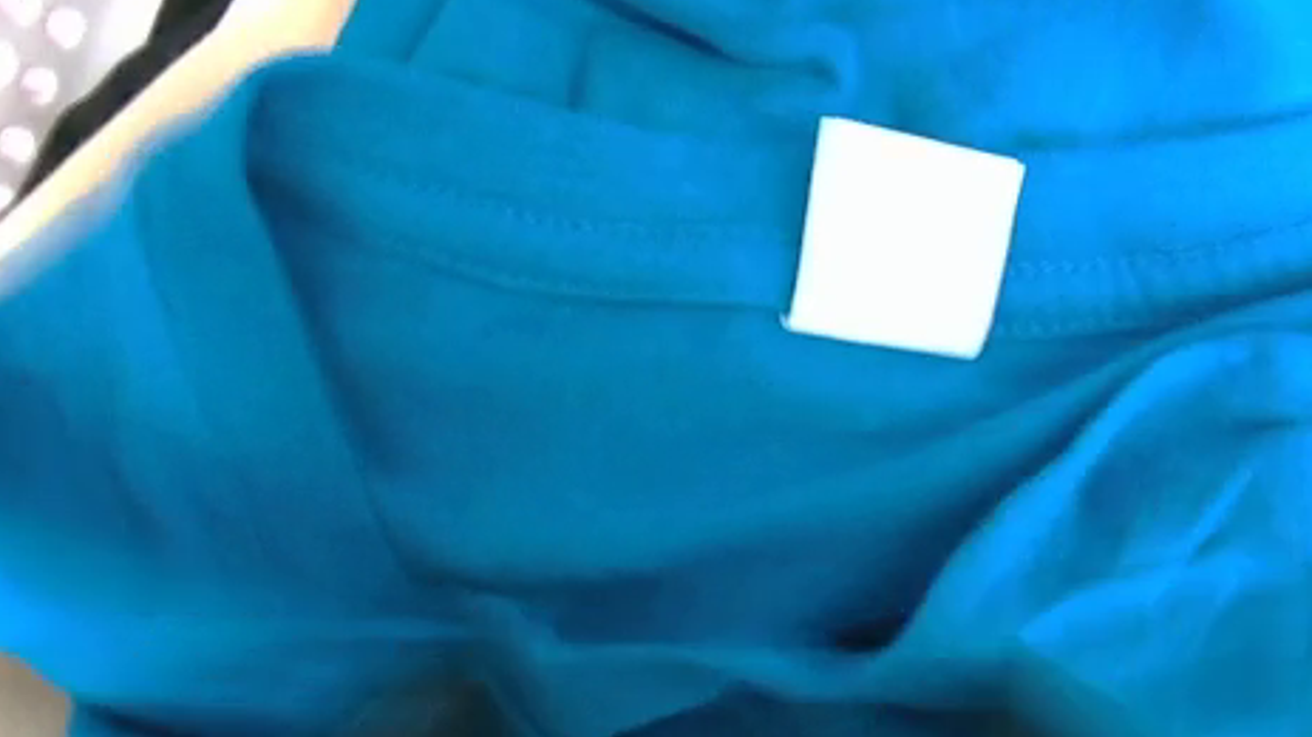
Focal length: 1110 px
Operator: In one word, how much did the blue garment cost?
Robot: Unknown
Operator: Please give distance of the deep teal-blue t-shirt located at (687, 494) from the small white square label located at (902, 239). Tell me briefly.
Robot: Around 40 mm, point to point.
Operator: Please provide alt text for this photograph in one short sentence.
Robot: A close-up of a rumpled blue garment with a blank-looking white tag attached near a stitched band.
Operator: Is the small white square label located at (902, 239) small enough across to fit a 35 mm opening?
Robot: yes
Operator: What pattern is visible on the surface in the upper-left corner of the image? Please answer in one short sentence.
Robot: The surface in the upper-left corner has white dots on a greyish background.
